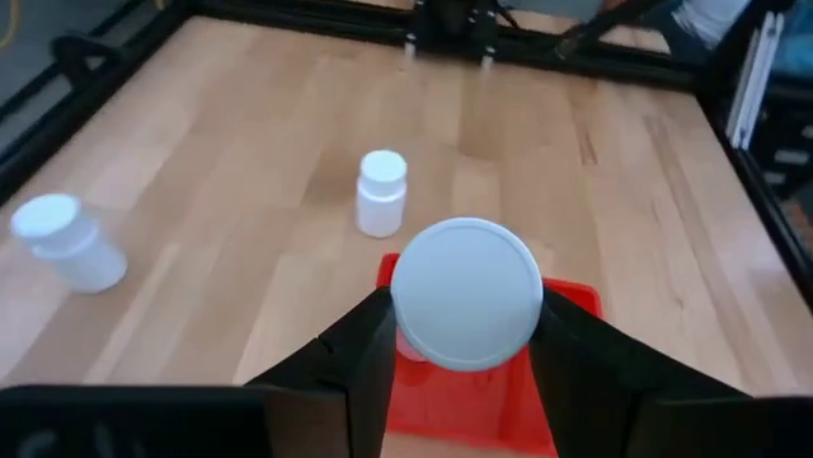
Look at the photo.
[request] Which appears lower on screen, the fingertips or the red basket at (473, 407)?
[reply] In the image, the red basket at (473, 407) appears lower than the fingertips.
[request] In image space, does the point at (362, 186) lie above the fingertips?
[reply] Yes.
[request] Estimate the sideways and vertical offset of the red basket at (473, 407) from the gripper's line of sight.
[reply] Needs 3 centimetres to the right and 15 centimetres down to point at the red basket.
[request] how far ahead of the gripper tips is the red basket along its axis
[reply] 12 centimetres along the approach axis.
